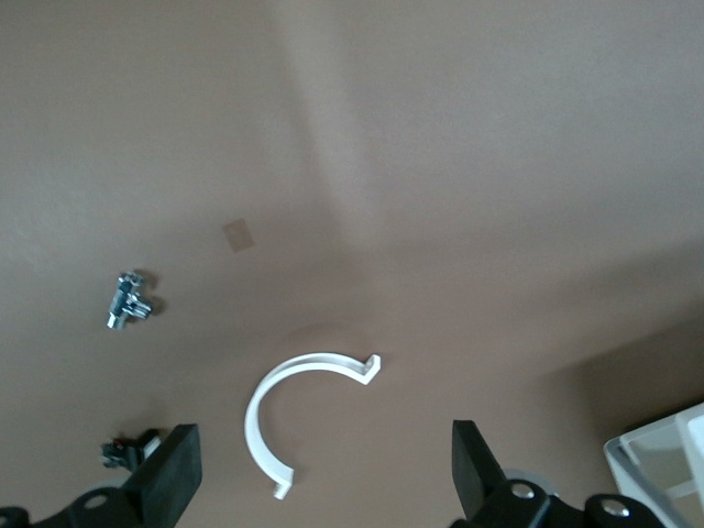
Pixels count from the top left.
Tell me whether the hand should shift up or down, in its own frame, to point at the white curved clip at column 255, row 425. Down
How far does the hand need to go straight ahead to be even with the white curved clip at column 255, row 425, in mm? ~295 mm
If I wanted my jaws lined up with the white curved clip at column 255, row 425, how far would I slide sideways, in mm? Left: 101 mm
